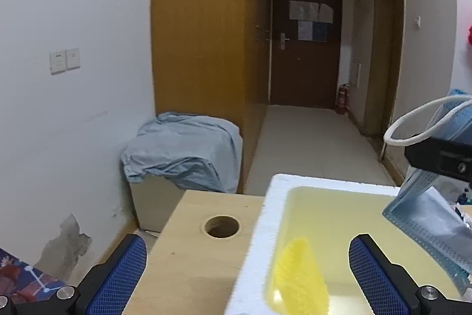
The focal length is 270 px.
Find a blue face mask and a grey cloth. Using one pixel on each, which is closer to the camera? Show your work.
Blue face mask: pixel (419, 211), depth: about 14.8 cm
Grey cloth: pixel (198, 152), depth: about 127.2 cm
Compare the depths: 14.8 < 127.2
Closer: blue face mask
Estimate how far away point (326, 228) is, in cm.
26.4
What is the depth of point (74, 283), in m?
0.90
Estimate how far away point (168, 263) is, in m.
0.36
